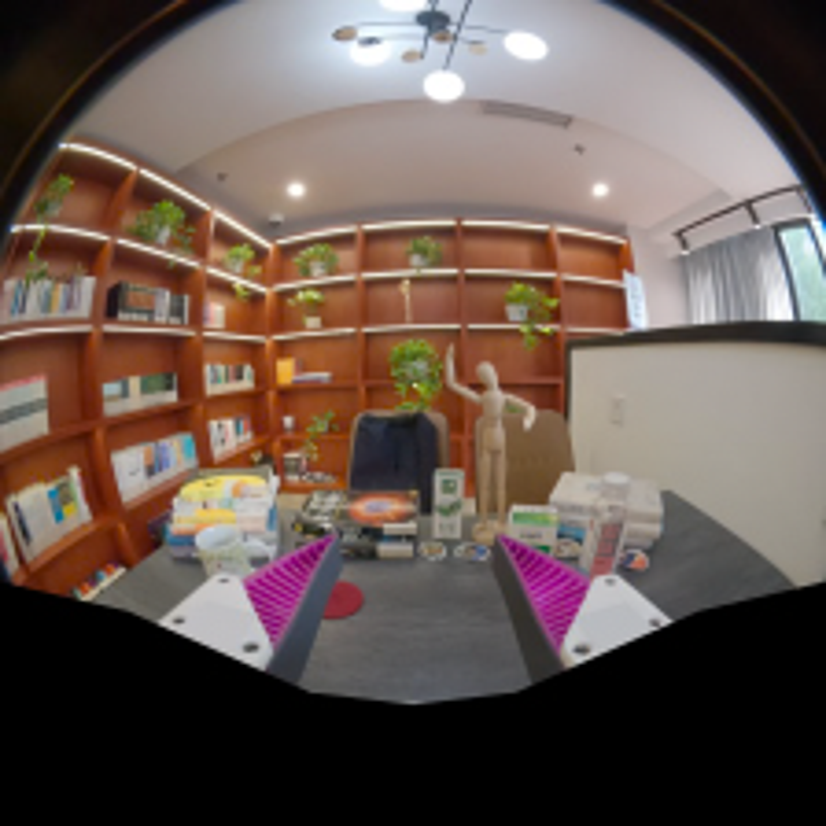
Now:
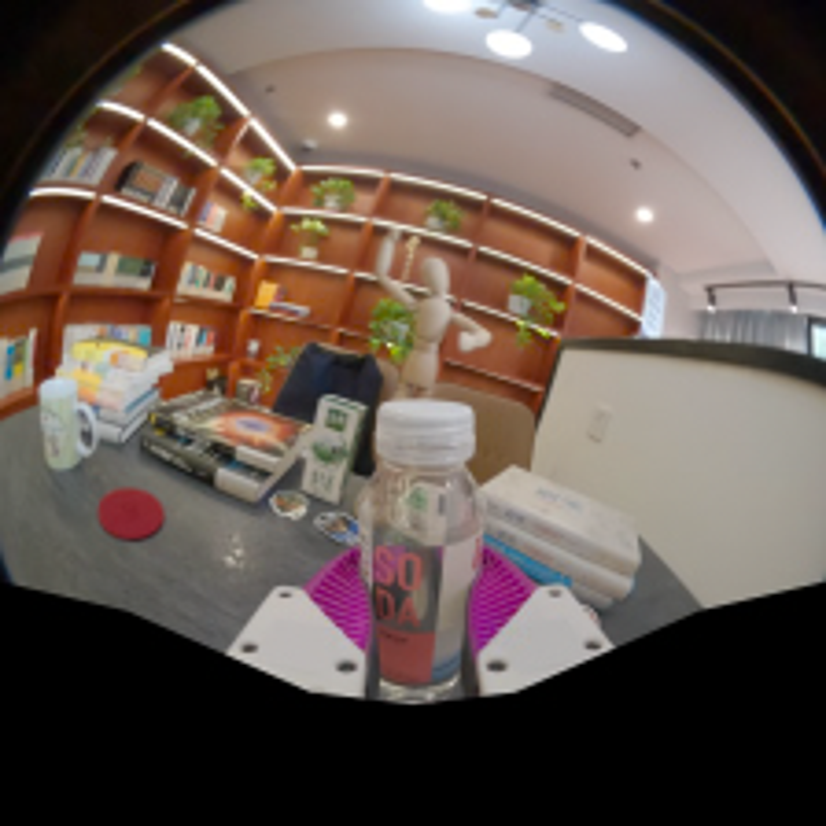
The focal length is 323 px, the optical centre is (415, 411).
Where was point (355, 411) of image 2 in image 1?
[459, 476]
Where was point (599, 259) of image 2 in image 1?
[573, 244]
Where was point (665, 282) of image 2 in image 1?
[637, 241]
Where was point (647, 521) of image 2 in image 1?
[672, 478]
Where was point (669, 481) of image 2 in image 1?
[679, 443]
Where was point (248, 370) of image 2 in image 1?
[290, 444]
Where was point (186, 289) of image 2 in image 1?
[212, 389]
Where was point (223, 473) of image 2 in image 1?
[383, 548]
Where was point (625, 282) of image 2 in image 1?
[602, 255]
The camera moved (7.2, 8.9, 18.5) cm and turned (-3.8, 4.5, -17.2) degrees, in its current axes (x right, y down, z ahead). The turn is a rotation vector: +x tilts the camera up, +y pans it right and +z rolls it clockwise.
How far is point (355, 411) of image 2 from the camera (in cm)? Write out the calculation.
Same point in image 1: (459, 476)
Lens distortion: small
Without the rotation = (459, 476) rotated by (3.8, -4.5, 17.2) degrees = (416, 460)
Disparity in x = 416 - 355 = 61 px
Pixels from centre = 416 - 415 = 1 px
Depth = (focal length × move right - pixels from centre × move ahead) / disparity = (323 × 7.2 - 1 × 18.5) / 61 = (2325.6 - 18.5) / 61 = 2307.1 / 61 = 37.8 cm
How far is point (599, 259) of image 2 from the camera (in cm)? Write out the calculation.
Same point in image 1: (573, 244)
Lens distortion: too large to triangulate
Estimated depth ≈ 205.9 cm
